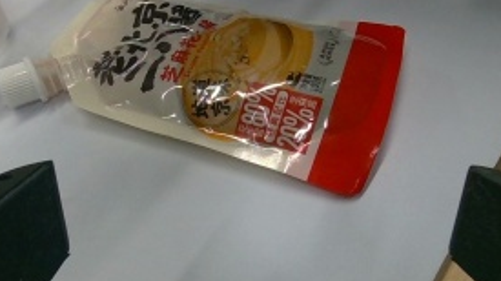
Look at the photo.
How far into the scene is the white cap at (20, 84), counting from the camera? Give it in inches. Answer in JSON. -> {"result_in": 6.8}
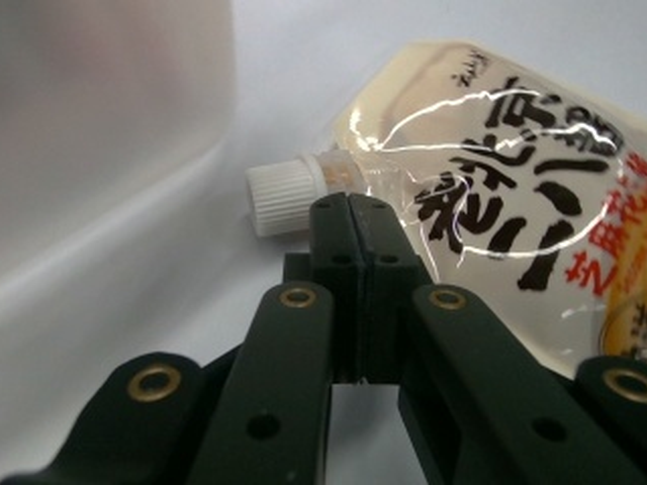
How far into the scene is the white cap at (286, 184), counting from the camera? Give it in inches. Answer in JSON. -> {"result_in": 3.9}
